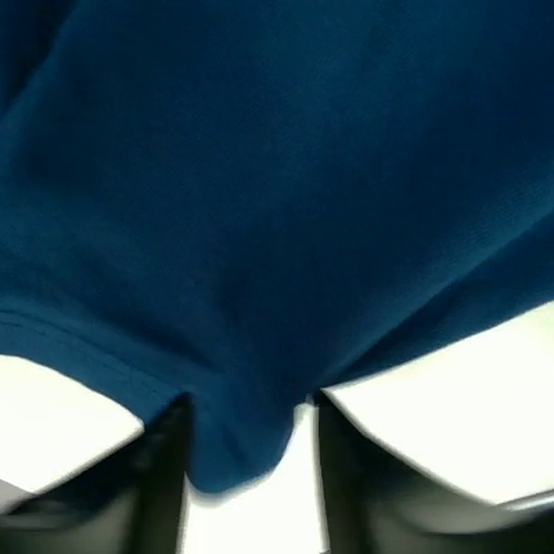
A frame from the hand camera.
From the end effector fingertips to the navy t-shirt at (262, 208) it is six centimetres.
